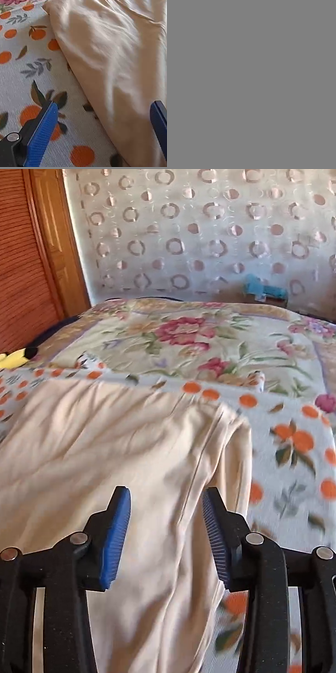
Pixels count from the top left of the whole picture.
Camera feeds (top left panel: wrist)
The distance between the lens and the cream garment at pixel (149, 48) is 17 centimeters.
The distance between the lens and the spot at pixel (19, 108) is 16 centimeters.
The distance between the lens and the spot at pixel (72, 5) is 21 centimeters.
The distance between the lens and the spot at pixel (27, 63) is 19 centimeters.
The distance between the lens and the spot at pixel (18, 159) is 7 centimeters.
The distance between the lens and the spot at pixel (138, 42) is 17 centimeters.
